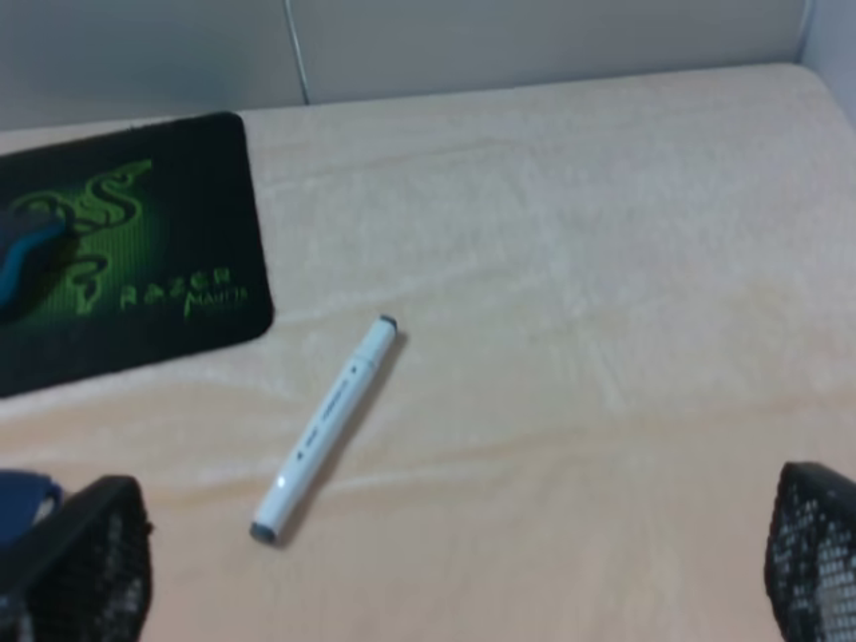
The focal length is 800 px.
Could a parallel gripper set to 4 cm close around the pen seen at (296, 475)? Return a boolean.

true

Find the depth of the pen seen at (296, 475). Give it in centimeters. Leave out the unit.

41.5

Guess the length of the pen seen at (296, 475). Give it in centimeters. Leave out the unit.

14.9

